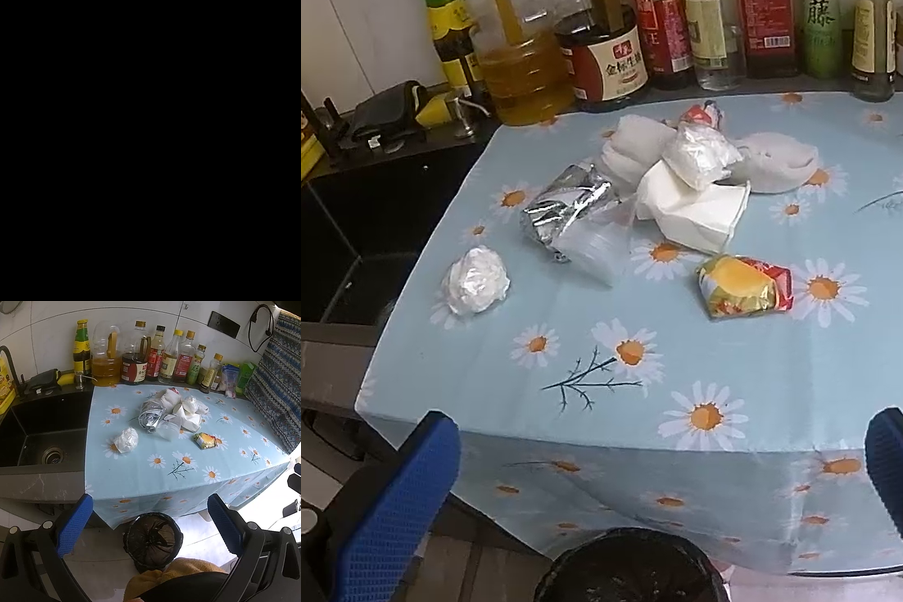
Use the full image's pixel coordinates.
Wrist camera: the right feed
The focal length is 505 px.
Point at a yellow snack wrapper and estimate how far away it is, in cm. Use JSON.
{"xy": [743, 289], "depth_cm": 35.2}
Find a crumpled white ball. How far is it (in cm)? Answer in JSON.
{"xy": [476, 279], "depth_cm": 38.8}
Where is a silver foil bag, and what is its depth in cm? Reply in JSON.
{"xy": [568, 212], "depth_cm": 40.6}
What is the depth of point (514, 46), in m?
0.545
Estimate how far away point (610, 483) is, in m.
0.378
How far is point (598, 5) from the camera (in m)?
0.510
